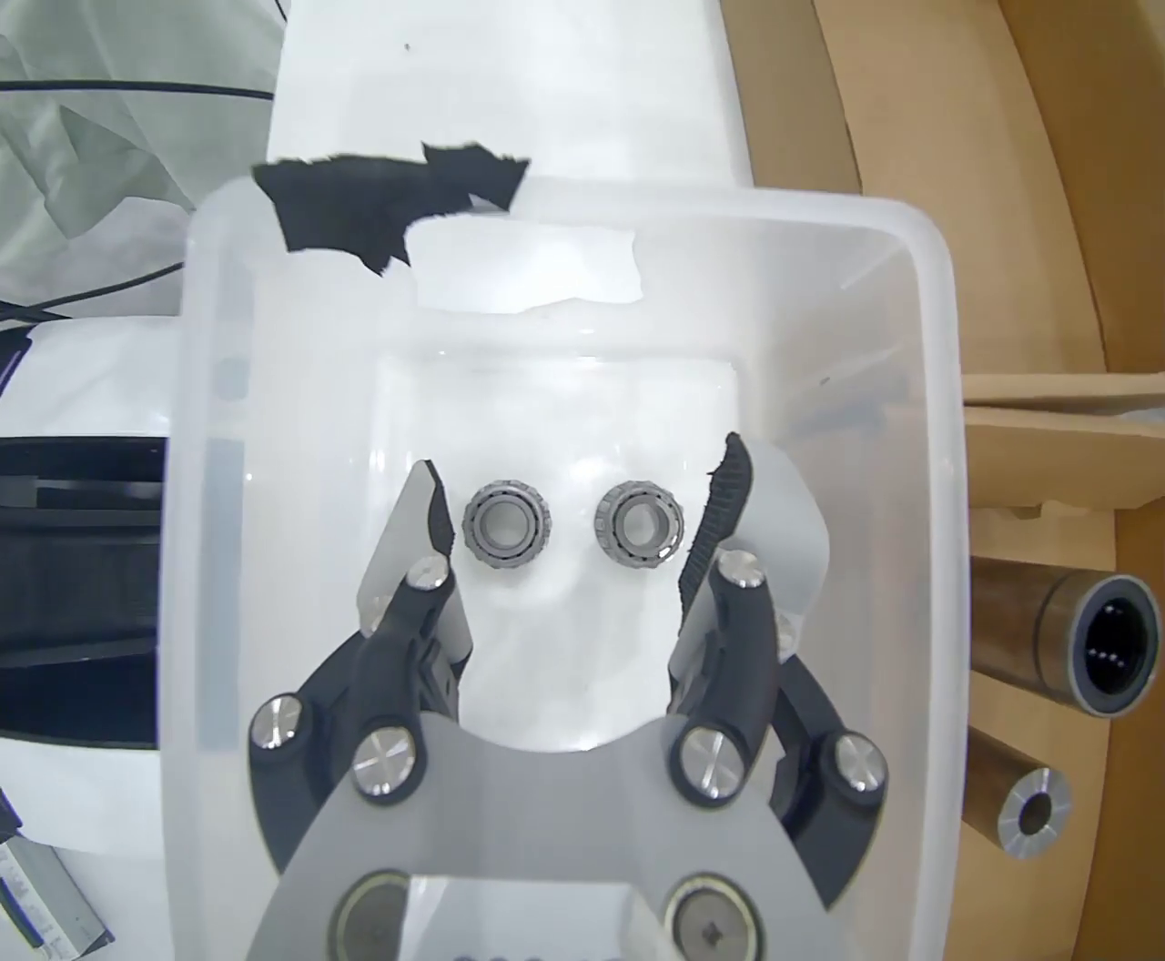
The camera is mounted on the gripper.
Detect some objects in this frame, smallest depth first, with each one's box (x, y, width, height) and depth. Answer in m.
- black and white device: [248, 434, 639, 527]; 0.052 m
- clear plastic bin: [162, 178, 806, 783]; 0.145 m
- metal roller bearing: [462, 480, 90, 89]; 0.184 m
- metal roller bearing: [594, 481, 90, 87]; 0.194 m

